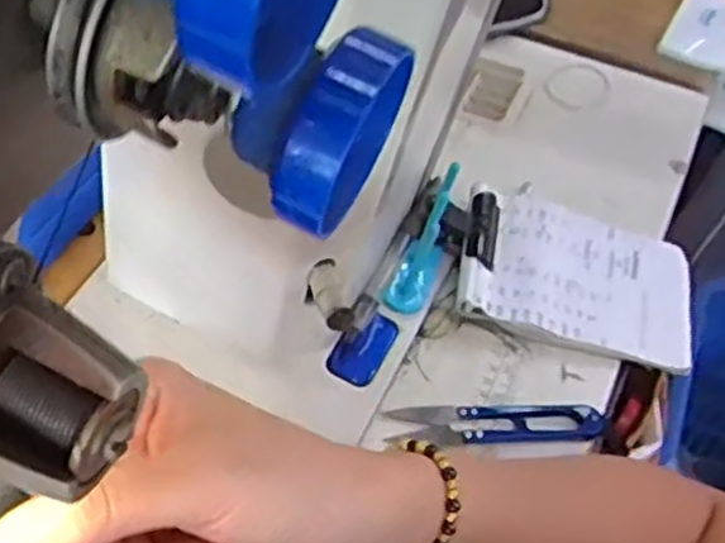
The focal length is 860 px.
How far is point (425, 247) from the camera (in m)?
0.492
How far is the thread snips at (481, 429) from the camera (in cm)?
47.8
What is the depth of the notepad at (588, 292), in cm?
53.9
